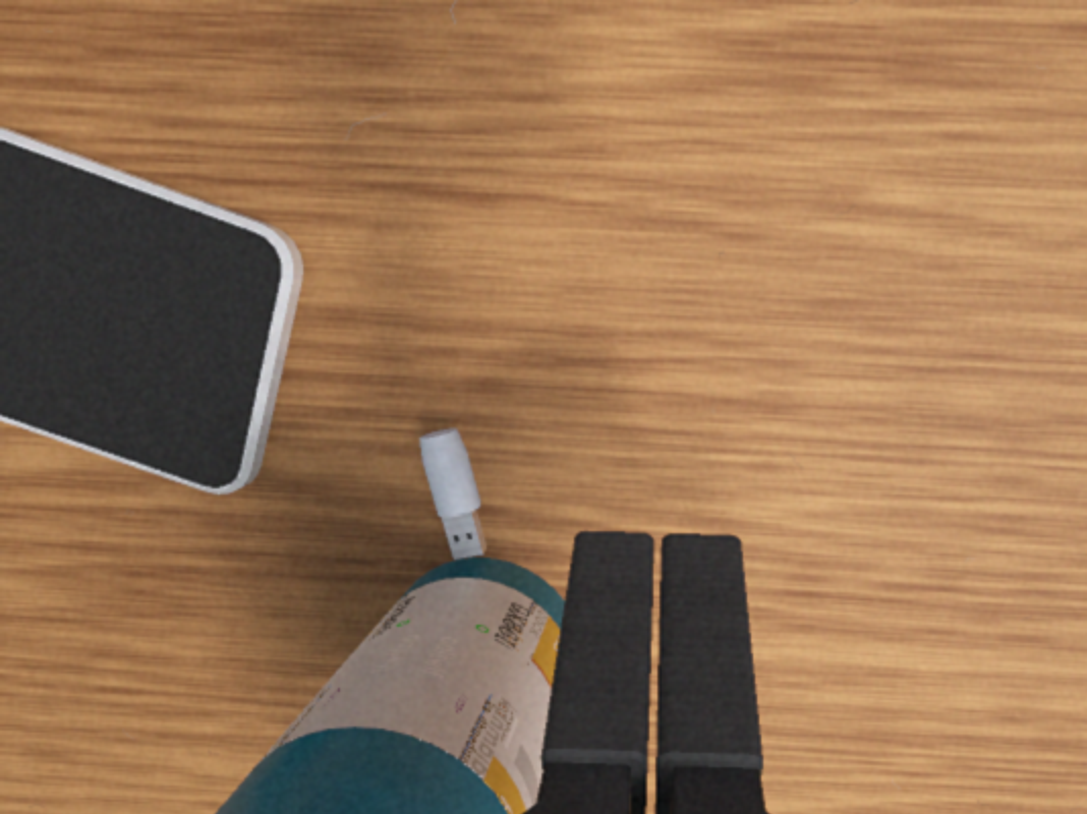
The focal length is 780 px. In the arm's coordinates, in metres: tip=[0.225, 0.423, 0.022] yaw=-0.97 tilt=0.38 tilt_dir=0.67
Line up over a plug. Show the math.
Plug: at (454, 491)
Going straight down, the gripper lands at: (671, 427)
Gap right in the image ≈ -0.054 m
Gap up in the image ≈ -0.017 m
Image right, in the arm's axes = (cos(yaw), sin(yaw)) = (cos(-0.97), sin(-0.97)) = (0.565, -0.825)
Image up, in the arm's axes = (-sin(yaw), cos(yaw)) = (0.825, 0.565)
Move = gap right × image right + gap up × image up = -0.054 × (0.565, -0.825) + (-0.017) × (0.825, 0.565) = (-0.045, 0.035) m
Target = tip + move = (0.225, 0.423) + (-0.045, 0.035) = (0.180, 0.458) m
Length of the move = √((-0.045)² + 0.035²) = 0.057 m
Lined up before moving (within 0.02 m)? 0.057 ≥ 0.02, so no
